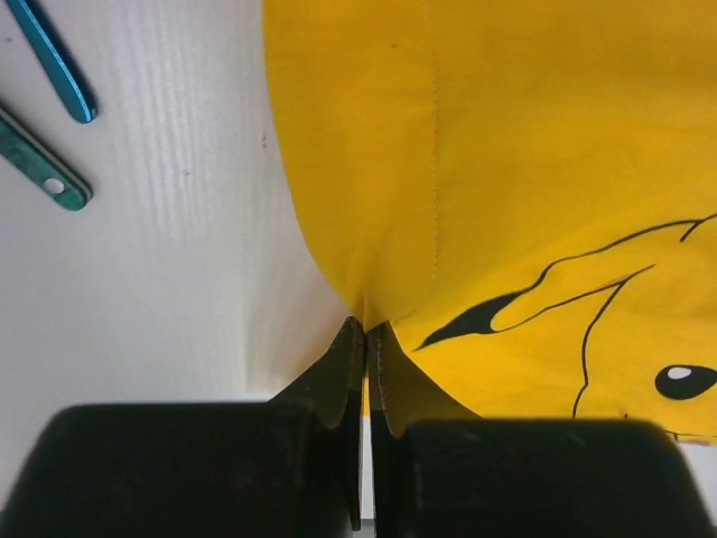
Input: Report the depth value at the spot at (513, 518). Roughly is fine. Reply in plain English.
Output: It's roughly 3 centimeters from the lens.
Input: Report the depth value at the spot at (42, 373). Roughly is fine. Reply in plain English.
Output: It's roughly 23 centimeters from the lens.
Input: Report the depth value at the spot at (36, 318). Roughly is fine. Reply in plain English.
Output: It's roughly 21 centimeters from the lens.
